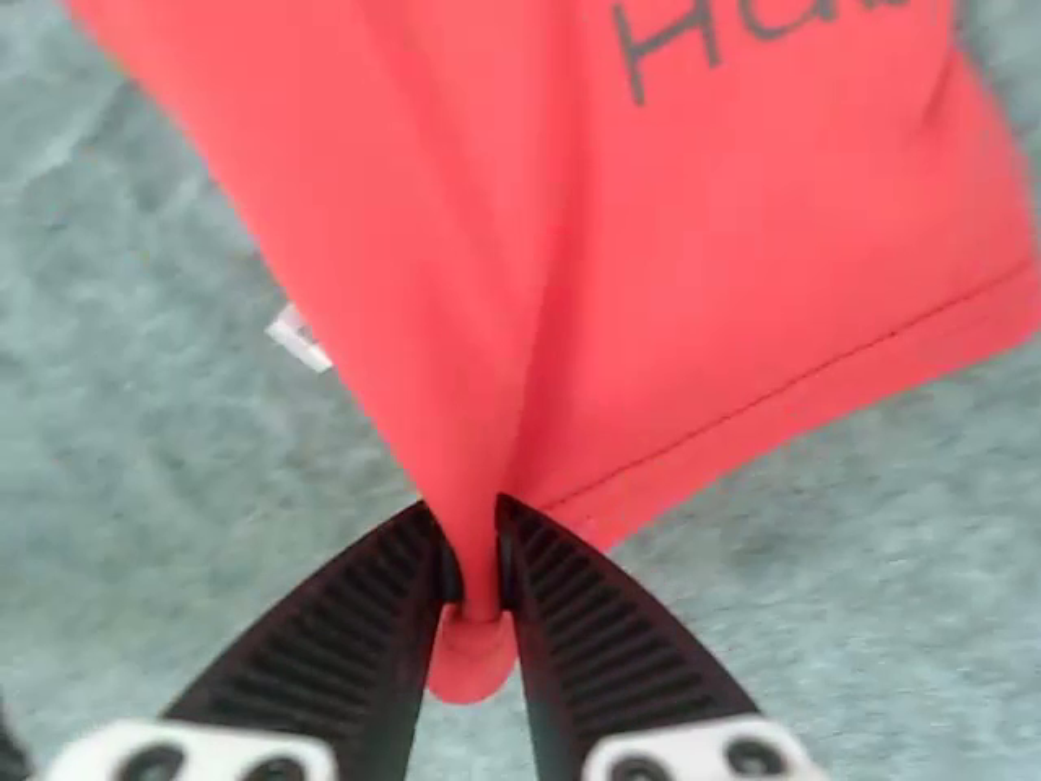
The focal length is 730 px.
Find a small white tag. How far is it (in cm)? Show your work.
Pixel: (290, 332)
Opposite edges: (278, 316), (314, 370)
Span in the image = √((314 − 278)² + (370 − 316)²) = 65 px
Real span ≈ 1.5 cm
Depth = focal length × real span ÷ span in the image = 730 × 1.5 ÷ 65 = 16.8 cm
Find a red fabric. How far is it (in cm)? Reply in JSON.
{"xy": [602, 244], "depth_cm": 15.1}
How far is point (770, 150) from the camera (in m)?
0.144
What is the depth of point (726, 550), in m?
0.196
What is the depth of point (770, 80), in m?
0.139
